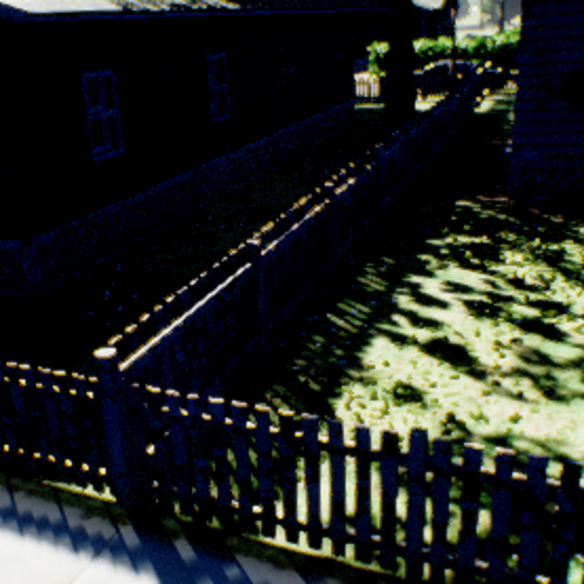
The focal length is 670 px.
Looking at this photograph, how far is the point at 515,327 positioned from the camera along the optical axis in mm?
9475

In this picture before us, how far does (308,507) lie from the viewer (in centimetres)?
535

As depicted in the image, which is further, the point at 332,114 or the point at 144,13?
the point at 332,114

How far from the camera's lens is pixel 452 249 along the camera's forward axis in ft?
41.6

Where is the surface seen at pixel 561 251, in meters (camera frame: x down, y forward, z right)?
(-0.69, 12.18, 4.53)

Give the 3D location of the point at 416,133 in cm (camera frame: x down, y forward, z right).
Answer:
(-397, 1740, 301)

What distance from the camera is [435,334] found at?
937cm

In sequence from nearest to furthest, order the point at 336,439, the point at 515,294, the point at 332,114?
1. the point at 336,439
2. the point at 515,294
3. the point at 332,114

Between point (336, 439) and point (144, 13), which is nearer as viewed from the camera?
point (336, 439)

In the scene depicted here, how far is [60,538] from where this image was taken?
556cm

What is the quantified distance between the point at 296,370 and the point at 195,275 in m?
4.11

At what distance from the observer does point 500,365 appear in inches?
329

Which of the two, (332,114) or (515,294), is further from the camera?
(332,114)

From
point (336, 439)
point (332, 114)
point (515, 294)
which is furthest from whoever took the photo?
point (332, 114)

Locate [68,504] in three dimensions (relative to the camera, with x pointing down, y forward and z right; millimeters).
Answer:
(1944, 5968, -2059)

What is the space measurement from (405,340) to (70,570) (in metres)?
5.29

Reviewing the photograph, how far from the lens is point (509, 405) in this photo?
763 cm

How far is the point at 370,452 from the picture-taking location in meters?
4.98

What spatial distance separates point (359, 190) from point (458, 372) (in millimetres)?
5382

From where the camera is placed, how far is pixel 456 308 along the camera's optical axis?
1015cm

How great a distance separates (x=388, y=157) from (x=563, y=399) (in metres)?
8.11

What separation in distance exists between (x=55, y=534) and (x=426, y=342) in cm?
534

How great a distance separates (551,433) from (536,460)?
2.77m
